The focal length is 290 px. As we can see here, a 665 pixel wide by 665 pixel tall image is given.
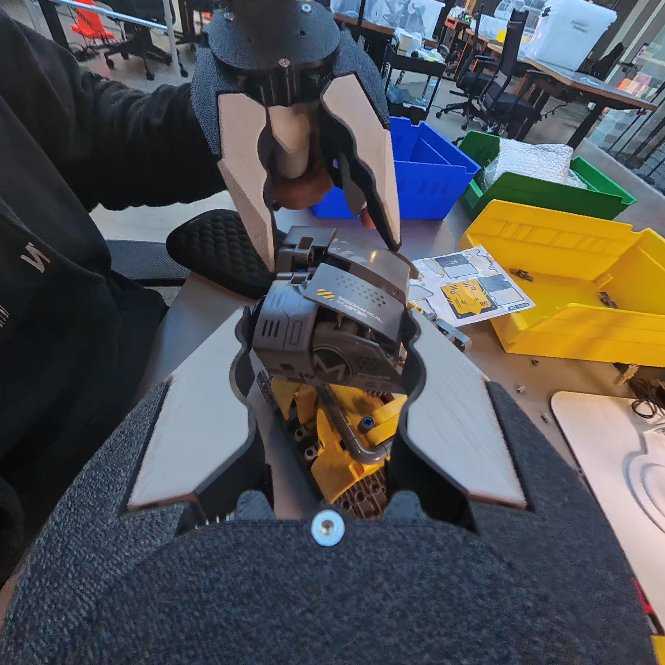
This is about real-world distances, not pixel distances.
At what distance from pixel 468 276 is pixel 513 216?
13.9 cm

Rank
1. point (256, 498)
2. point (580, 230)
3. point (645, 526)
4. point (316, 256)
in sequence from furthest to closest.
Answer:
point (580, 230) > point (645, 526) > point (316, 256) > point (256, 498)

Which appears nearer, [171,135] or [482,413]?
[482,413]

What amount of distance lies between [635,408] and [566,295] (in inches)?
8.01

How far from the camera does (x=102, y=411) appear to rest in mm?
217

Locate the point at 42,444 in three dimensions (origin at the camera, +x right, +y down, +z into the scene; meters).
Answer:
(-0.180, 0.070, 0.181)

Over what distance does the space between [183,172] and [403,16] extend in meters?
2.79

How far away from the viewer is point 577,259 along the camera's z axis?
50.1cm

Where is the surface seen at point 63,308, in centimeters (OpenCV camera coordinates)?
(-18.7, -1.6, 20.5)

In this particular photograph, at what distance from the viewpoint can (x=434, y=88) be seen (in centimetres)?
215.7

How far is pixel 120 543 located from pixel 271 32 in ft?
0.77

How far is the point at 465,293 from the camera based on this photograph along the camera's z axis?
14.82 inches

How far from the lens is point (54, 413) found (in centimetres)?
19.0

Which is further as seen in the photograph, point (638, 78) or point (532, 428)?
point (638, 78)

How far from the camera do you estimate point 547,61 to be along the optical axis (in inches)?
119.37

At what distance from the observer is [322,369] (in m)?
0.12

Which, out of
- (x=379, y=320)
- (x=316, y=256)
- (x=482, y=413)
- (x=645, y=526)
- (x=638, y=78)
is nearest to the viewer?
(x=482, y=413)

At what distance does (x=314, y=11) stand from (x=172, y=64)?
14.285 feet

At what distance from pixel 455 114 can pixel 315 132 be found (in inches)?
203.34

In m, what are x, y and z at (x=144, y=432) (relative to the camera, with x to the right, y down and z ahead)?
(-0.047, 0.025, 0.072)

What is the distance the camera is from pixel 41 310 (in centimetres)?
19.0

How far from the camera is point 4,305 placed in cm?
17.0
